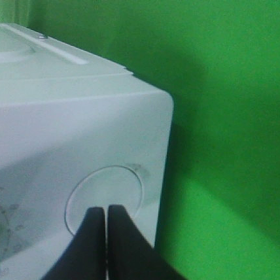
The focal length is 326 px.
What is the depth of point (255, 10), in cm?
10.9
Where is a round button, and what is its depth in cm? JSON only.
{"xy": [115, 186], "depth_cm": 13.0}
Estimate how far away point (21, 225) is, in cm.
11.8
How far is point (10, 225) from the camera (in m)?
0.116
